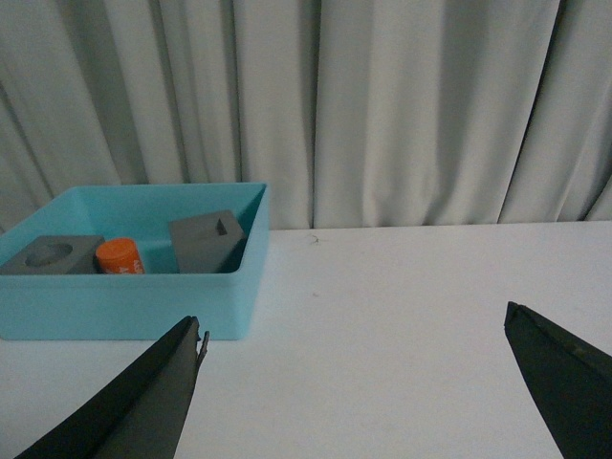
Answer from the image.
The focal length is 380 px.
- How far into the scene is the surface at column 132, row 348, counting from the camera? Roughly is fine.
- 45 centimeters
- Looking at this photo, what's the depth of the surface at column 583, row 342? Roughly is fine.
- 8 centimeters
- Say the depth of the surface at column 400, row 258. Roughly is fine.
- 59 centimeters
